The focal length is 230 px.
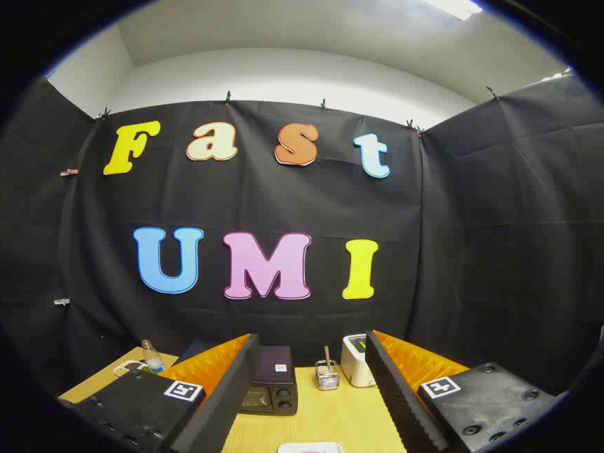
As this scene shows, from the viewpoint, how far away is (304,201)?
101.5 centimetres

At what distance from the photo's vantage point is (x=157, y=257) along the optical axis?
33.57 inches

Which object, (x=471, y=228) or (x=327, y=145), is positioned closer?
(x=471, y=228)

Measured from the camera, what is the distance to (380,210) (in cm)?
107.6

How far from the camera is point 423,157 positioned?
47.41 inches

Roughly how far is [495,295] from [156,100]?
2218mm

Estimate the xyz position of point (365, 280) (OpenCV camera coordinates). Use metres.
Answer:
(0.291, 0.284, 0.995)

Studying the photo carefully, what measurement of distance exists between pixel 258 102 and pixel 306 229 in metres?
0.86

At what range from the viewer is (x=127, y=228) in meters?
0.84

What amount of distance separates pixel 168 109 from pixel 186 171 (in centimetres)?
54.3

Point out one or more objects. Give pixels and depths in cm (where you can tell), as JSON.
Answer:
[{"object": "tabletop", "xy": [323, 415]}, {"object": "white toaster", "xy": [357, 360], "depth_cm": 57.7}, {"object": "clear bottle", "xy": [152, 358]}, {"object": "toaster oven", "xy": [272, 383], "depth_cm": 42.3}, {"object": "small wire holder", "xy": [327, 374]}]

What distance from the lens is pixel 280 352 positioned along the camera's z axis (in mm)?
606

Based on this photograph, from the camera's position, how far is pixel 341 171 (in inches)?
42.41

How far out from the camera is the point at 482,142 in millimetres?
765

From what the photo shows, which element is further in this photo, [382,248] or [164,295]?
[382,248]

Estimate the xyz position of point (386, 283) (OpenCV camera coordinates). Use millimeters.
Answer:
(403, 310, 1011)

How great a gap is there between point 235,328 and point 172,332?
310 millimetres
